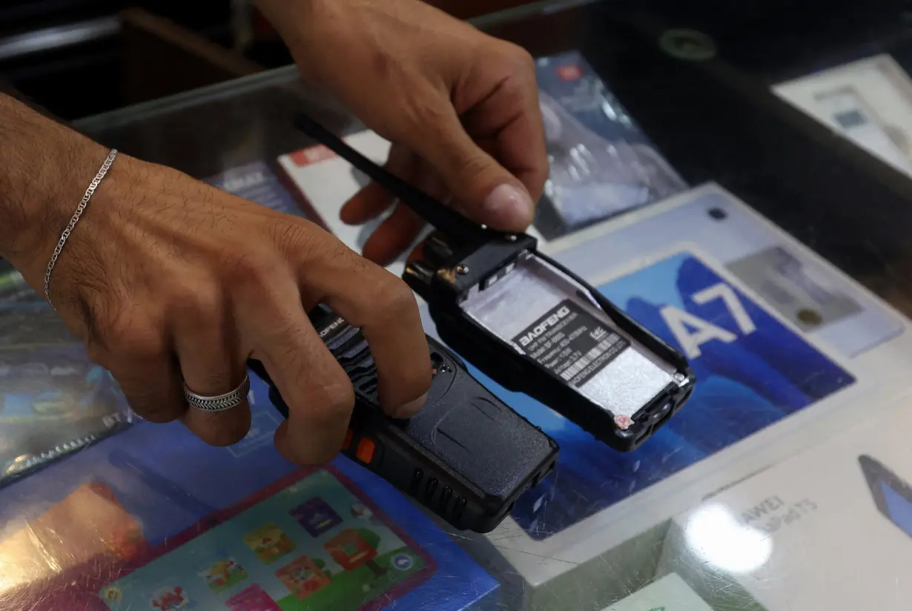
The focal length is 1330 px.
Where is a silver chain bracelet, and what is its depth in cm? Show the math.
Pixel: (74, 222)
Edge pixels: (44, 296), (112, 149)
Size in the image = √((112 − 44)² + (296 − 149)²) = 162 px
Real size ≈ 6.0 cm
Depth = focal length × real size ÷ size in the image = 1330 × 6.0 ÷ 162 = 49.3 cm
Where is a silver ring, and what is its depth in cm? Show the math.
Pixel: (219, 399)
Edge pixels: (187, 402), (249, 391)
Size in the image = √((249 − 187)² + (402 − 391)²) = 63 px
Real size ≈ 2.3 cm
Depth = focal length × real size ÷ size in the image = 1330 × 2.3 ÷ 63 = 48.6 cm
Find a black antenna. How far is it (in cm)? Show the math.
Pixel: (397, 186)
Edge pixels: (294, 117), (484, 239)
Size in the image = √((484 − 294)² + (239 − 117)²) = 226 px
Real size ≈ 10.0 cm
Depth = focal length × real size ÷ size in the image = 1330 × 10.0 ÷ 226 = 58.8 cm
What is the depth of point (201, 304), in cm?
46.2
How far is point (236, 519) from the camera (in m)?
0.516
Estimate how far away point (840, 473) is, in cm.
55.2
